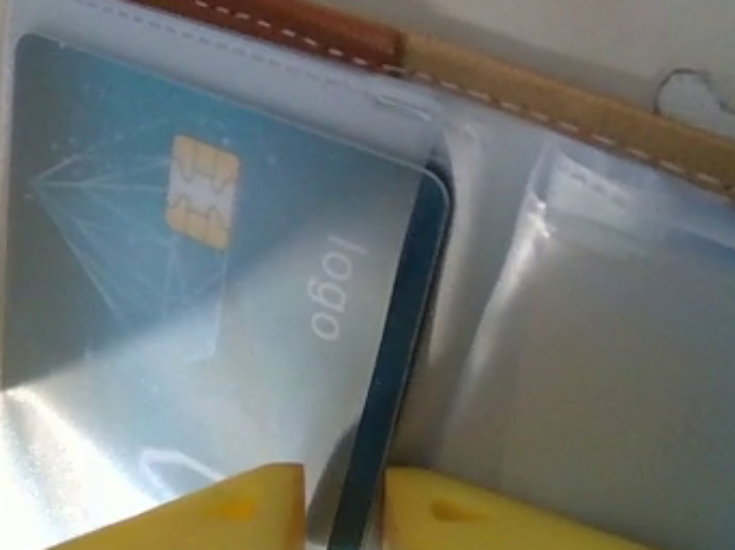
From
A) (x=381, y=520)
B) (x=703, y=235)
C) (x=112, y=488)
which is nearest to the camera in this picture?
(x=703, y=235)

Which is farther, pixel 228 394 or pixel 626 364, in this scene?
pixel 228 394

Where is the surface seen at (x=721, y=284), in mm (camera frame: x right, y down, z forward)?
(28, 1, 68)

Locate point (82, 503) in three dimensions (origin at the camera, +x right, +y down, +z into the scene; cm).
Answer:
(-3.9, 3.1, 11.8)

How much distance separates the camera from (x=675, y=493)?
0.247ft

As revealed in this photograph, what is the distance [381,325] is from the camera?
3.28 inches

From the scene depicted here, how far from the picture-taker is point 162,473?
0.11 metres

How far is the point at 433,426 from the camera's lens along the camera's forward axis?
87 millimetres

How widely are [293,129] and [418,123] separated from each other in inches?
0.50

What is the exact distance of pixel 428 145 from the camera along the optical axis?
0.249ft

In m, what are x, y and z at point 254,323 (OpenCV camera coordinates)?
(-0.012, 0.005, 0.091)

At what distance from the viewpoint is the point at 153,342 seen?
0.10m

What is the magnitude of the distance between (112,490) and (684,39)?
0.09 meters

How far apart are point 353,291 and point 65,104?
40 mm

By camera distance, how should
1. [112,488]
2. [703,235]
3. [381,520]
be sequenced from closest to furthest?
[703,235]
[381,520]
[112,488]

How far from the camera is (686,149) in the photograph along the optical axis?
69 millimetres

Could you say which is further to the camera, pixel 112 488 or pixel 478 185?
pixel 112 488

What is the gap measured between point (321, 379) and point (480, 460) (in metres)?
0.02

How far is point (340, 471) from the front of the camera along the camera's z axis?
0.301 ft

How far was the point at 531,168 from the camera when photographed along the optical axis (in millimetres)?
73

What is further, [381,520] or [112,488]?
[112,488]

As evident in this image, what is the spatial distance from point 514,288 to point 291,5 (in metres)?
0.04
